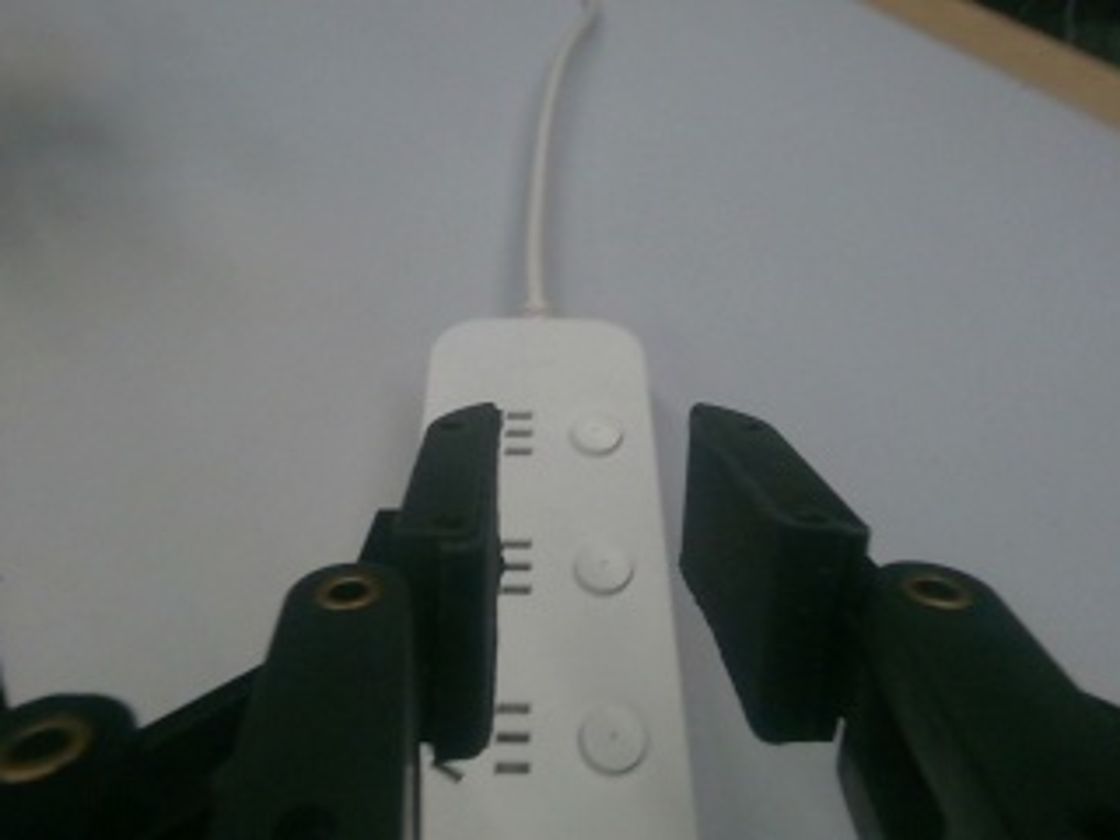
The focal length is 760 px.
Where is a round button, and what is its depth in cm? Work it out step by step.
Location: (610, 729)
Endpoints: (579, 738), (645, 738)
Span in pixels = 645 - 579 = 66 px
Real span ≈ 1.5 cm
Distance = focal length · real span / span in pixels = 760 · 1.5 / 66 = 17.3 cm
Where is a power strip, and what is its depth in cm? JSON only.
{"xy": [579, 778], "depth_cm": 16.3}
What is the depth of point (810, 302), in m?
0.29
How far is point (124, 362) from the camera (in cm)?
27.7
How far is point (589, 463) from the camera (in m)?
0.21
